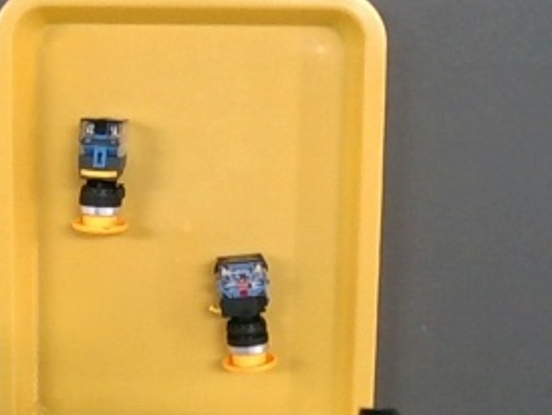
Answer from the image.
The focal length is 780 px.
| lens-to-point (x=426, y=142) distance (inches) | 22.5 |
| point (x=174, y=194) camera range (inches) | 22.0 |
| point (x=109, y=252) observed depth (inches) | 22.1 |
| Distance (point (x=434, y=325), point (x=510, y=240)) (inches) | 3.2 |
